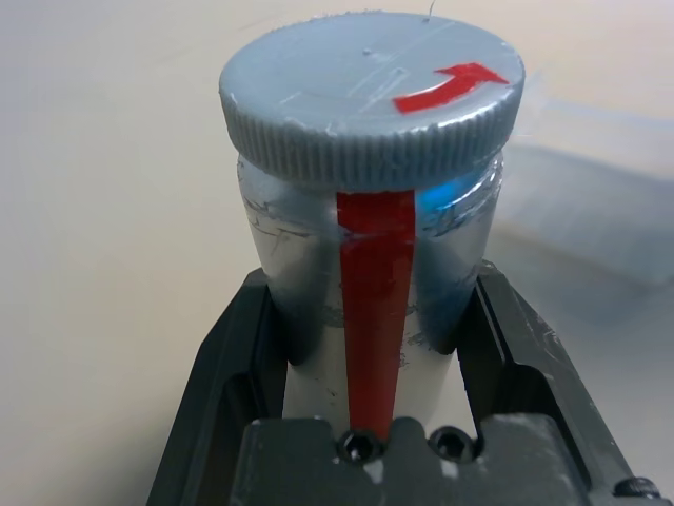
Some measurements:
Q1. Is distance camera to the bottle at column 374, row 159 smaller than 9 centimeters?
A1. yes

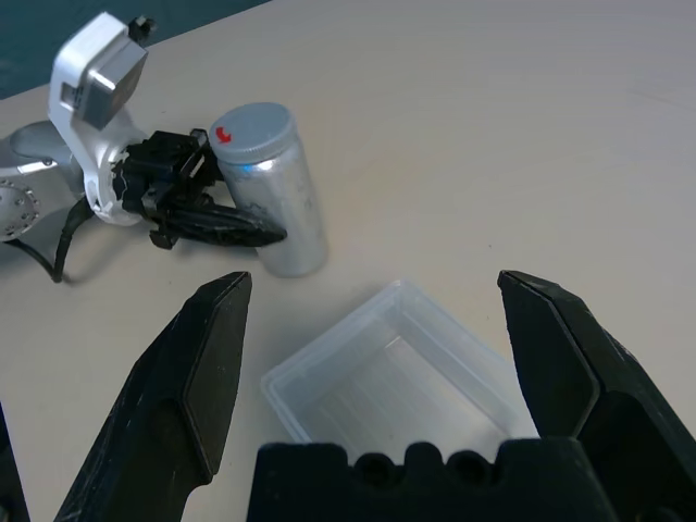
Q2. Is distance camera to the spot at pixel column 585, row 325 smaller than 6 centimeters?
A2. no

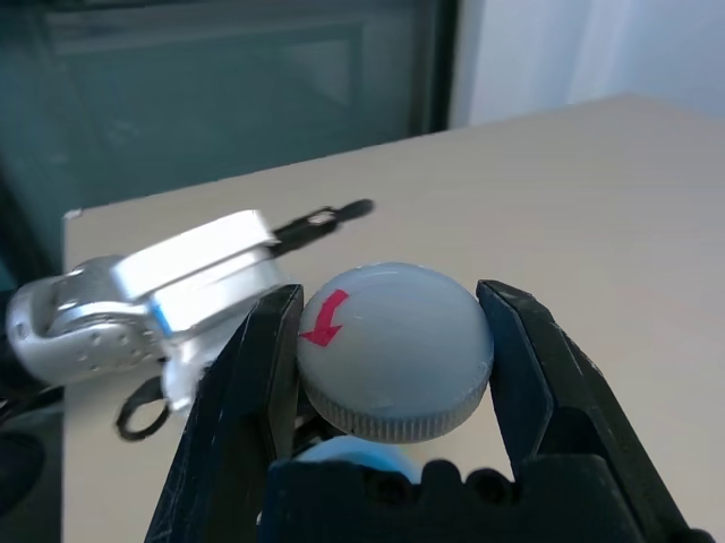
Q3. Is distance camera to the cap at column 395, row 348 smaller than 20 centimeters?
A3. yes

